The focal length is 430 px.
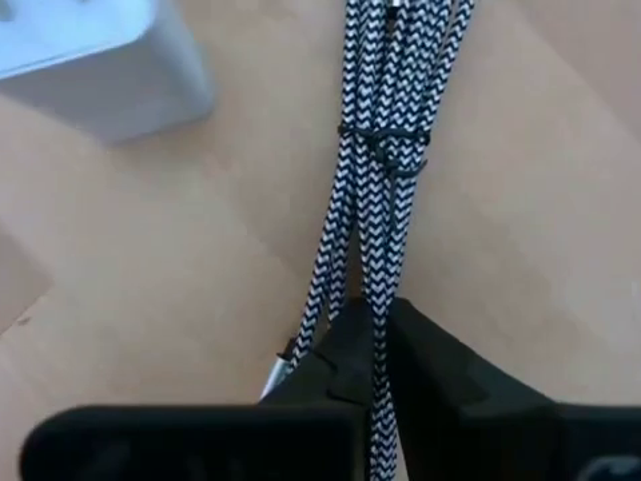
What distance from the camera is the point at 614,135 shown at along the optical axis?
113mm

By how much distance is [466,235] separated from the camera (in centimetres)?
11.2

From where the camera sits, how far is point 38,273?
111 mm

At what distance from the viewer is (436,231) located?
0.11 meters

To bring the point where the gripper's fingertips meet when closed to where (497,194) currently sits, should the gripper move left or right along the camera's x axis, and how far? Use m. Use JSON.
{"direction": "right", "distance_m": 0.032}

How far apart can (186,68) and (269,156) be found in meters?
0.03

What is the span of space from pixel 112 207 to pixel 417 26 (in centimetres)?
8.8

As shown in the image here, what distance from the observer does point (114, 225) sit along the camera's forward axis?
0.11 m

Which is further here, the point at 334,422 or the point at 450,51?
the point at 450,51

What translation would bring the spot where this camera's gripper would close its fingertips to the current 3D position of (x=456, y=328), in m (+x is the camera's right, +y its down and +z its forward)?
(0.021, 0.004, 0.002)

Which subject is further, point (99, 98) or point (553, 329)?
point (553, 329)

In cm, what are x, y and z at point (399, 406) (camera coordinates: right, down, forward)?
(1.6, 3.3, 8.5)

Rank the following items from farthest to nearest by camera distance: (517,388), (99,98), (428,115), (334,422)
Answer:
(428,115)
(99,98)
(517,388)
(334,422)

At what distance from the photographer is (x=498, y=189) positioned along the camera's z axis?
4.43 inches

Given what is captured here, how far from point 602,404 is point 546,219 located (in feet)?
0.17

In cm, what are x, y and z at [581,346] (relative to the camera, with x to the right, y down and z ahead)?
(6.8, 2.8, 11.0)

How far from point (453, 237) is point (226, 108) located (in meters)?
0.07

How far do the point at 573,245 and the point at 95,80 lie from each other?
11.6cm

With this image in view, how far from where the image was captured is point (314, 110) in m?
0.11

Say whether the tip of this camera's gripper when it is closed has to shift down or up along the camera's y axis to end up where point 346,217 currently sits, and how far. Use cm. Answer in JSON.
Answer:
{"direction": "up", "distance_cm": 2.5}

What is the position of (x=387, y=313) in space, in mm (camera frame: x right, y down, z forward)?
(15, 16, 97)

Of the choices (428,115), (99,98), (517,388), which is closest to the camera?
(517,388)

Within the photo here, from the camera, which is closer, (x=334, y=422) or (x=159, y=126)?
(x=334, y=422)

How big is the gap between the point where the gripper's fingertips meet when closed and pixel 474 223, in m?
0.04

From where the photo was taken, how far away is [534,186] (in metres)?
0.11

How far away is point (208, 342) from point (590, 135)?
114 mm

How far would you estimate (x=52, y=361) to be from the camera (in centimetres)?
11.1
